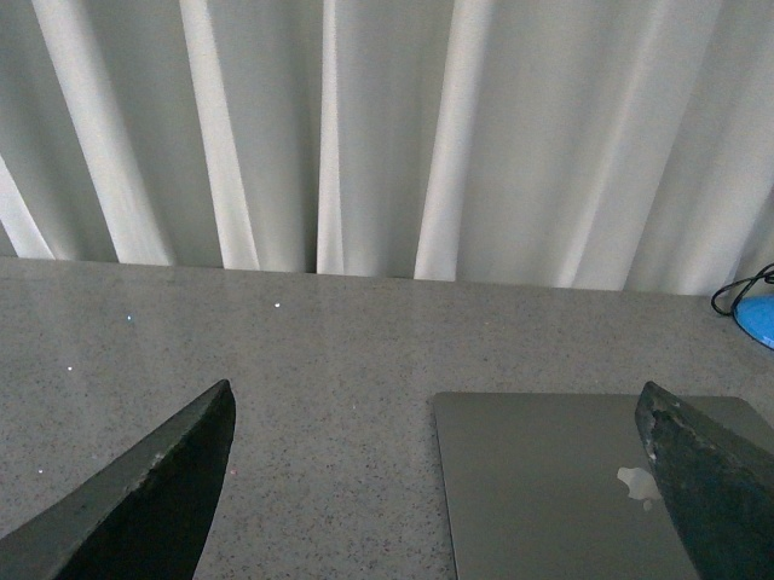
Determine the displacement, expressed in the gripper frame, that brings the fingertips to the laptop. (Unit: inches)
The fingertips need to go 5in to the right, 10in down and 7in forward.
